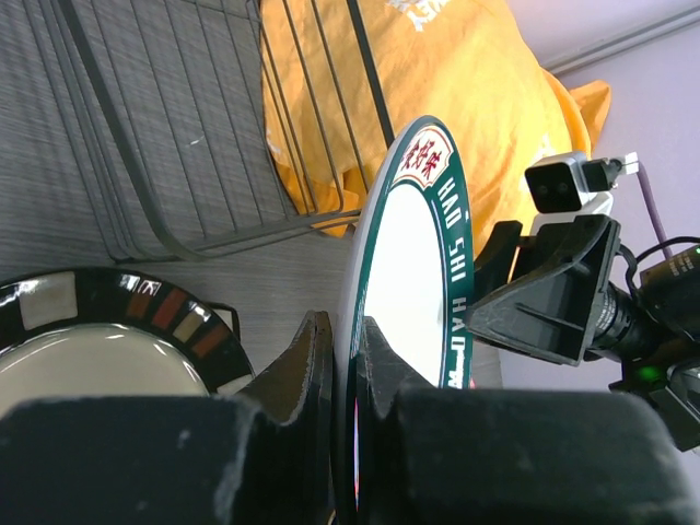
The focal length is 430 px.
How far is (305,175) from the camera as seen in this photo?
1.396 ft

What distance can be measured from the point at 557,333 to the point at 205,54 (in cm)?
36.1

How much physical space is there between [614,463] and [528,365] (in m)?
0.894

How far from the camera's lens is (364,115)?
1.401ft

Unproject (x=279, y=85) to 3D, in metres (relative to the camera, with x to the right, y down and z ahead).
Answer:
(-0.072, -0.179, 0.427)

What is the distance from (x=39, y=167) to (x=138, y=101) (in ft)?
0.300

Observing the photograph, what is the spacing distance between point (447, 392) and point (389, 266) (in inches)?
6.43

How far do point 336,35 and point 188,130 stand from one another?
20.4 centimetres

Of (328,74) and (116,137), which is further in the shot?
(328,74)

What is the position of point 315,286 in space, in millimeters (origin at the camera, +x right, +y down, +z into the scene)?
(-36, 22, 440)

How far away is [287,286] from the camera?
40.6cm

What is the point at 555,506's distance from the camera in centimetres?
2.9

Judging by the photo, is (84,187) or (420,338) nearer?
(420,338)

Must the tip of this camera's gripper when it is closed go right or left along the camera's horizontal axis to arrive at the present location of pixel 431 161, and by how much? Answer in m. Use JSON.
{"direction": "right", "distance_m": 0.040}

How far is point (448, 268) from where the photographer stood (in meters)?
0.258

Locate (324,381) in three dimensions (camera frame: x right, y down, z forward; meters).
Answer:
(-0.005, 0.023, 0.086)

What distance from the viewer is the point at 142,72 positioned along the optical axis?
1.053ft

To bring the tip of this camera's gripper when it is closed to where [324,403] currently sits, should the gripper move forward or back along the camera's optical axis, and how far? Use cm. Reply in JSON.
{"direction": "back", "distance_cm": 8.0}

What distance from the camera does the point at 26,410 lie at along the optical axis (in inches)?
1.31

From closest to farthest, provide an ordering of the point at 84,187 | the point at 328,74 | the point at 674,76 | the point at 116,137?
the point at 116,137 → the point at 84,187 → the point at 328,74 → the point at 674,76

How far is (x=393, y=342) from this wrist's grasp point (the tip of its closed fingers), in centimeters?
7.0

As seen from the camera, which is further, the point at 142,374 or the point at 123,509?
the point at 142,374

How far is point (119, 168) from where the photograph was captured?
0.967 feet

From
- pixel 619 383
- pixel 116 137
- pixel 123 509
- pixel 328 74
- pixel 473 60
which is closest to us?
pixel 123 509

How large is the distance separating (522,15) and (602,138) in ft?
0.907

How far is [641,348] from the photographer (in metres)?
0.335

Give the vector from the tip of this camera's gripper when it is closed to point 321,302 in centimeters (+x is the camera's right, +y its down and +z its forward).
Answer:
(-2.8, 2.0, 29.2)
